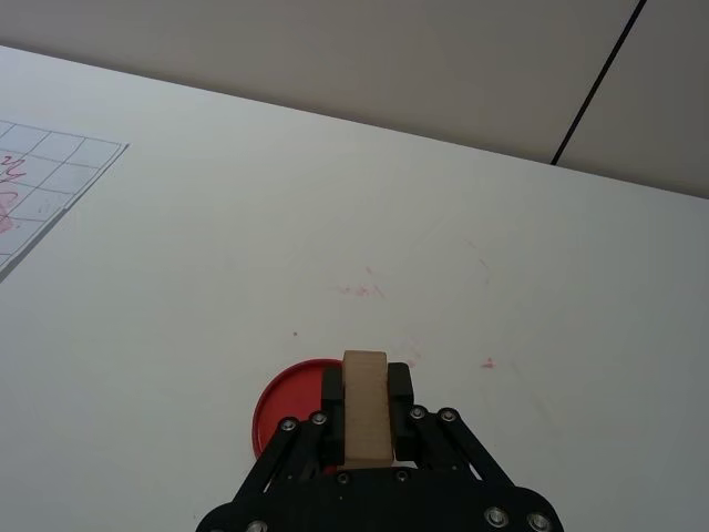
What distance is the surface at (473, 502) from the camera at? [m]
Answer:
0.10
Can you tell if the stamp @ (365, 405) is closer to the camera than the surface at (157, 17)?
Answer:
yes
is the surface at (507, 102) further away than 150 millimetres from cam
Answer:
yes
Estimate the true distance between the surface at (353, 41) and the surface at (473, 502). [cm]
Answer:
33
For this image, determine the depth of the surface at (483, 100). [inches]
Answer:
14
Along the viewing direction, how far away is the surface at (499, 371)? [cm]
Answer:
24
